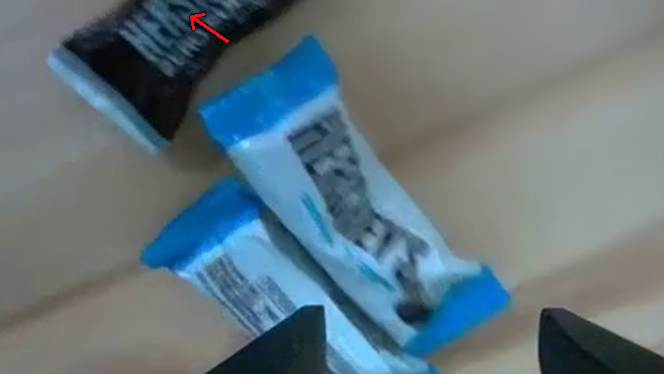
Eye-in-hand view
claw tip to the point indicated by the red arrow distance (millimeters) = 86
